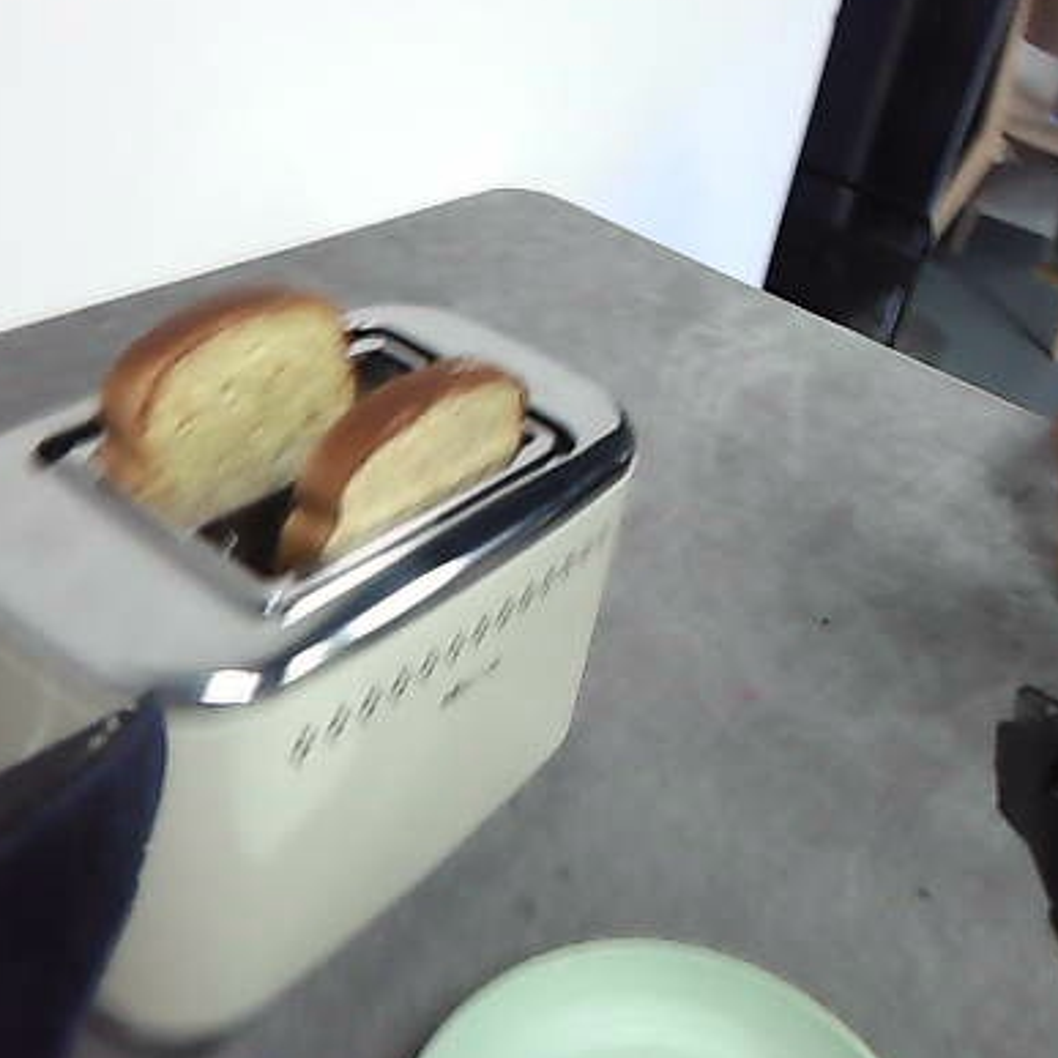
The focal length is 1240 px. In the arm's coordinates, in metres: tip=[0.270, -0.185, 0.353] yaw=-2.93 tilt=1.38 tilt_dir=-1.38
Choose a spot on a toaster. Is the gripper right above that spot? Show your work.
Toaster: pixel (282, 701)
Where the gripper would land: below the image
Gap right in the image ≈ -0.069 m
Gap up in the image ≈ 0.178 m
Image right, in the arm's axes = (cos(yaw), sin(yaw)) = (cos(-2.93), sin(-2.93)) = (-0.978, -0.210)
Image up, in the arm's axes = (-sin(yaw), cos(yaw)) = (0.210, -0.978)
Move = gap right × image right + gap up × image up = -0.069 × (-0.978, -0.210) + 0.178 × (0.210, -0.978) = (0.105, -0.160) m
Goal = tip + move = (0.270, -0.185) + (0.105, -0.160) = (0.375, -0.345) m
Length of the move = √(0.105² + (-0.160)²) = 0.191 m
Lined up (within 0.02 m)? 0.191 ≥ 0.02, so no
